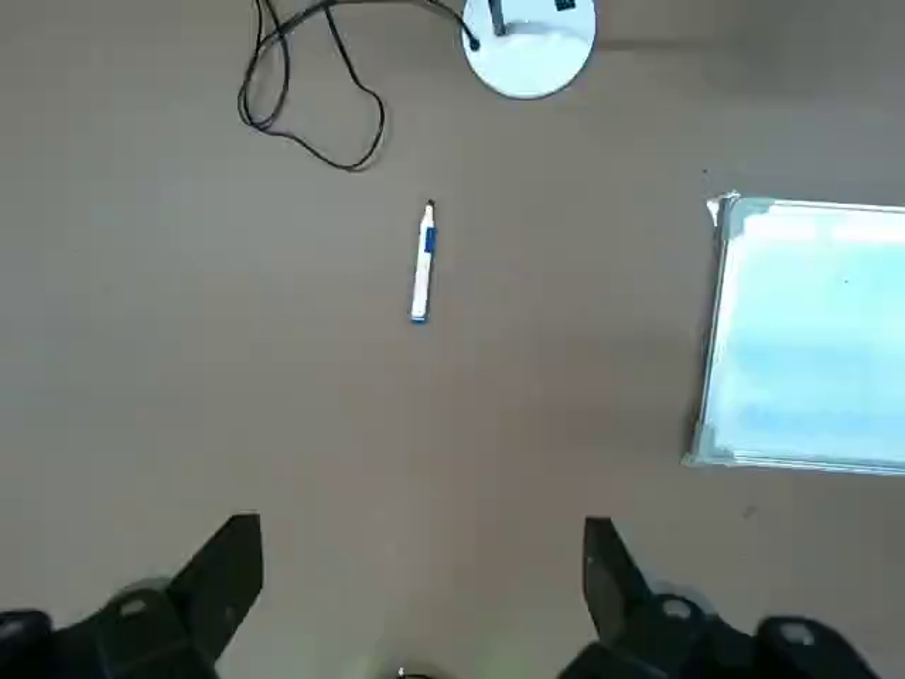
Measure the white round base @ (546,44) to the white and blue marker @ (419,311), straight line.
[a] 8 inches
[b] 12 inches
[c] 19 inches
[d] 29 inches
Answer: b
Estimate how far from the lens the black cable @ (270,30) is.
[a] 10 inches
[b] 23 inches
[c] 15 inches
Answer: b
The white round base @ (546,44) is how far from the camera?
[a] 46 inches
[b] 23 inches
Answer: b
